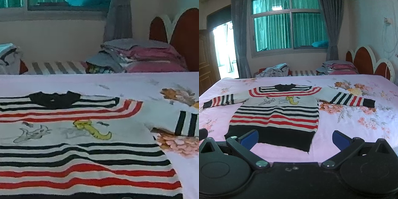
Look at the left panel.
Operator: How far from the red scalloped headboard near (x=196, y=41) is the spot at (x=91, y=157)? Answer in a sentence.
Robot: I get 1637 mm.
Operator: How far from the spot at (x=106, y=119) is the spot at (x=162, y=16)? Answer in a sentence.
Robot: I get 1871 mm.
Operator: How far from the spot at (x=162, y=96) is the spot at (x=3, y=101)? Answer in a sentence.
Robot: I get 530 mm.
